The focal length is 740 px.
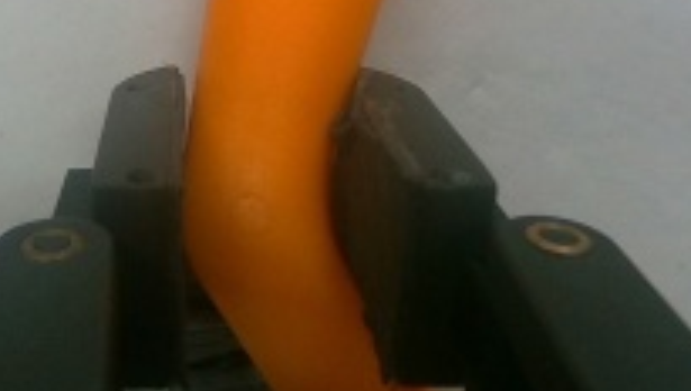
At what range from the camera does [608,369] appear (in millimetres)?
58

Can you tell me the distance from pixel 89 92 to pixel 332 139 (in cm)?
4.2

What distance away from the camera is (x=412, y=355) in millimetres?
77

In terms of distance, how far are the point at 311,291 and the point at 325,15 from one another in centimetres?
3.2

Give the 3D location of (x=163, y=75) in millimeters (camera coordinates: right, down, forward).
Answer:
(-24, -16, 93)

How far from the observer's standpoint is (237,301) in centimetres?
8.4

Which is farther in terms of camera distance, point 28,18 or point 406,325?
point 28,18

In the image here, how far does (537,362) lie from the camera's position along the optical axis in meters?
0.063

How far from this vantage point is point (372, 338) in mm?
81

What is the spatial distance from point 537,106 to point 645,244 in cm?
2.4

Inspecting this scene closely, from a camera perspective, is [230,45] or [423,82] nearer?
[230,45]

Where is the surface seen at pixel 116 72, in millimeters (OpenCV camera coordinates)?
(-34, -18, 106)

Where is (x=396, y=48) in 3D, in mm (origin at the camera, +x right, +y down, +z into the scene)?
(7, -22, 110)

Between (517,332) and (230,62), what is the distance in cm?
4.2

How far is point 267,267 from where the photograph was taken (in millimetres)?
83

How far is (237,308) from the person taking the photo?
84mm

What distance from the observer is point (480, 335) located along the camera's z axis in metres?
0.075

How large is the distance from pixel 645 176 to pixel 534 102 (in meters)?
0.018

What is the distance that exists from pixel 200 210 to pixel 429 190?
0.090 ft

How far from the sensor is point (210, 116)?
3.28 inches

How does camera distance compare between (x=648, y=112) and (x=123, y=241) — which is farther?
(x=648, y=112)
